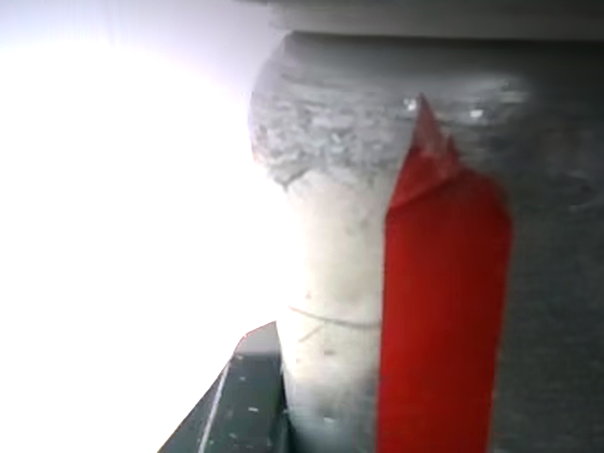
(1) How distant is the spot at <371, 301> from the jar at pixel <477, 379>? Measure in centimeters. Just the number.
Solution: 1.1
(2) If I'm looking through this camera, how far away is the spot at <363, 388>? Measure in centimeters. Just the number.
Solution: 5.9
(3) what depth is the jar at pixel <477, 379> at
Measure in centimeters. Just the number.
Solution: 5.5
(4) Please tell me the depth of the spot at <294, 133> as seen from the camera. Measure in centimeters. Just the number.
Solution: 6.0
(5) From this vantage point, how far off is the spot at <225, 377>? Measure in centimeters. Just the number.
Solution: 7.5
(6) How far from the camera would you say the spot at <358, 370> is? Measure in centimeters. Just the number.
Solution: 5.9
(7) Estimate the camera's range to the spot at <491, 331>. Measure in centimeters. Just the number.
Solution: 5.4
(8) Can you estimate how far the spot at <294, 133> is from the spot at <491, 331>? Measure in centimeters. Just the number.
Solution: 2.3
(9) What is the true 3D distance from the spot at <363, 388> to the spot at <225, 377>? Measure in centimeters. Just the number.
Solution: 2.0
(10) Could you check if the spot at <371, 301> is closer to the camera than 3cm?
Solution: no
